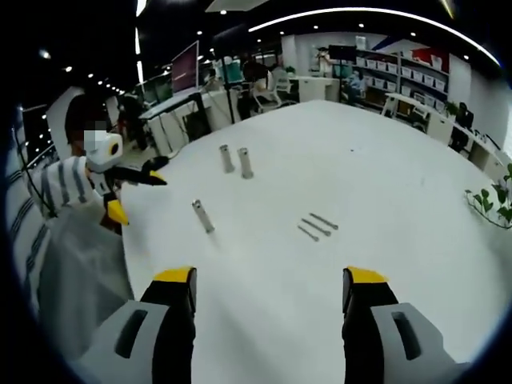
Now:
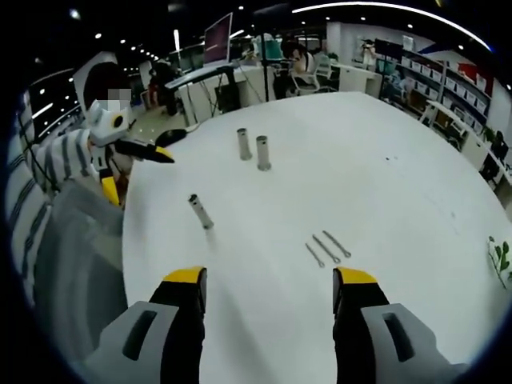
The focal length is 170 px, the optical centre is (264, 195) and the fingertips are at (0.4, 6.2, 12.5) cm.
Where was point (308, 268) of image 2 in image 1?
[303, 245]
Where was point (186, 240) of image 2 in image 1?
[191, 246]
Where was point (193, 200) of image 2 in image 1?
[196, 204]
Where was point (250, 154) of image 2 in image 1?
[232, 167]
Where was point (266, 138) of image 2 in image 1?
[246, 149]
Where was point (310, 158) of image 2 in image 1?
[285, 162]
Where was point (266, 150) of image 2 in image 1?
[247, 160]
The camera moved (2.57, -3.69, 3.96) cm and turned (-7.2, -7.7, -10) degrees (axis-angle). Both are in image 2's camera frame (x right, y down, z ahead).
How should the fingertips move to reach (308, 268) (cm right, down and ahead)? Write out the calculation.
Match in image 1: (303, 245)
Lens distortion: too large to triangulate
Depth by eye ≈ 19.1 cm
Right of the camera ≈ 5.4 cm
Down from the camera ≈ 9.0 cm
Offset = (right, down, depth) − fingertips = (5.4, 9.0, 19.1) − (0.4, 6.2, 12.5) = (5.0, 2.8, 6.6) cm
Between the fingers? no
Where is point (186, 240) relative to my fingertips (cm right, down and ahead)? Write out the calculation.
Match in image 1: (191, 246)
Lens distortion: small
Without the rotation = (191, 246) rotated by (7.2, 7.7, 10) degrees = (213, 211)
Shift in y = 211 − 240 = -29 px
Pixels from centre = 211 − 195 = 16 px
Depth = (focal length × move down − pixels from centre × move ahead) / shift = (170 × (-3.69) − 16 × 3.96) / (-29) = (-627.3 − 63.36) / (-29) = -690.66 / (-29) = 23.8 cm
Right of the camera ≈ -12.0 cm
Down from the camera ≈ 6.9 cm
Offset = (right, down, depth) − fingertips = (-12.0, 6.9, 23.8) − (0.4, 6.2, 12.5) = (-12.4, 0.7, 11.3) cm
Between the fingers? no
